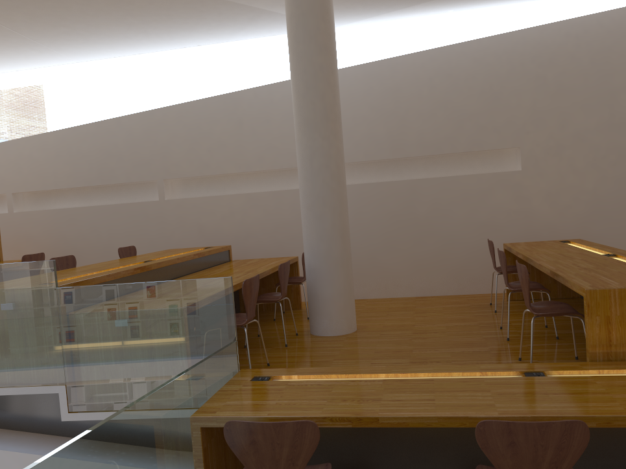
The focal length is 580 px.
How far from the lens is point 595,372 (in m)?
2.85

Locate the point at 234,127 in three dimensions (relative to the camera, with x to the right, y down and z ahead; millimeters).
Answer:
(-965, -1319, 7080)

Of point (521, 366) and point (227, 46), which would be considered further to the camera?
point (227, 46)

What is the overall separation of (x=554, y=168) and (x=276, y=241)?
3309 mm

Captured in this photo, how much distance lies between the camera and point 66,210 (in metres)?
7.58

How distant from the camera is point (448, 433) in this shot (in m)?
3.11

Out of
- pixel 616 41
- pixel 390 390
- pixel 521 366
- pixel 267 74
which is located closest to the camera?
pixel 390 390

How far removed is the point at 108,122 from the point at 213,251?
8.64ft

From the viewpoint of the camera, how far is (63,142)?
24.7 ft

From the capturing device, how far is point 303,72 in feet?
16.3

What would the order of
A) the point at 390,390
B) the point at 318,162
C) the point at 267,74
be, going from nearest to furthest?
the point at 390,390 → the point at 318,162 → the point at 267,74

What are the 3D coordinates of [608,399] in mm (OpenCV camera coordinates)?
(1254, 702, 2443)

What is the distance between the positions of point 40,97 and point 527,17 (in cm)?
620

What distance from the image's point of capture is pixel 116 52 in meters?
7.16

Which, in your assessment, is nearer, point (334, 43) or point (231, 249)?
point (334, 43)

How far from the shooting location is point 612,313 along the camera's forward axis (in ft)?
9.75

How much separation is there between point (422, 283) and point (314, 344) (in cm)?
237

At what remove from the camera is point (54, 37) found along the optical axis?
6559 mm

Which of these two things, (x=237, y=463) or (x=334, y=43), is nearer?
(x=237, y=463)

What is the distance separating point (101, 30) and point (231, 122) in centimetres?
176

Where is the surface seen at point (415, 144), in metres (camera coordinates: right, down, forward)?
(1.19, -1.05, 6.68)

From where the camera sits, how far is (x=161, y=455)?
2.50 m

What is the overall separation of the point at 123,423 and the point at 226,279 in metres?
1.22
